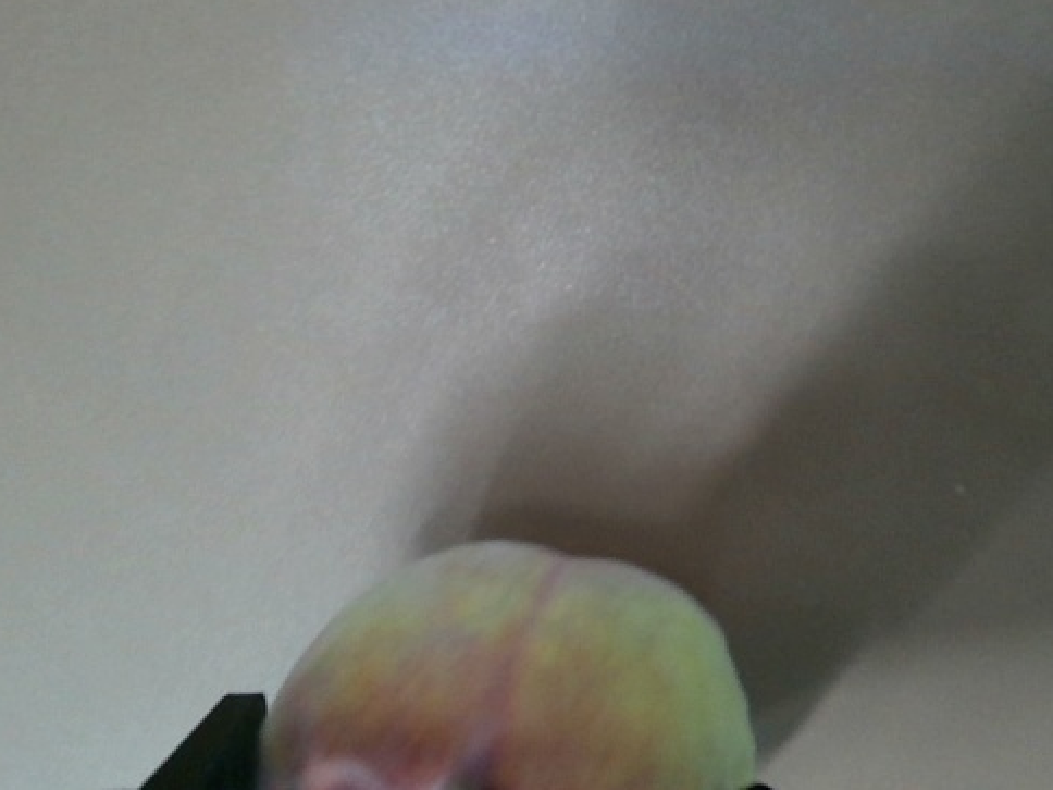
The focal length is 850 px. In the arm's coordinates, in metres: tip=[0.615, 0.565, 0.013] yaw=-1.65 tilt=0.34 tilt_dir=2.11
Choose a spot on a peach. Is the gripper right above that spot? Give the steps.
Peach: pixel (508, 745)
Spot straight below the gripper: (543, 679)
Error right in the image ~ 0.012 m, ignoring height (the point only appears left of the landing spot because of the viewpoint)
Error up in the image ~ 0.026 m, ignoring height (the point only appears below the landing spot because of the viewpoint)
Image right, in the arm's axes = (cos(yaw), sin(yaw)) = (cos(-1.65), sin(-1.65)) = (-0.079, -0.997)
Image up, in the arm's axes = (-sin(yaw), cos(yaw)) = (0.997, -0.079)
Move = error right * image right + error up * image up = 0.012 * (-0.079, -0.997) + 0.026 * (0.997, -0.079) = (0.025, -0.014) m
Target = tip + move = (0.615, 0.565) + (0.025, -0.014) = (0.640, 0.551) m
Distance to move = sqrt(0.025**2 + (-0.014)**2) = 0.029 m
Lined up (within 0.02 m)? 0.029 >= 0.02, so no
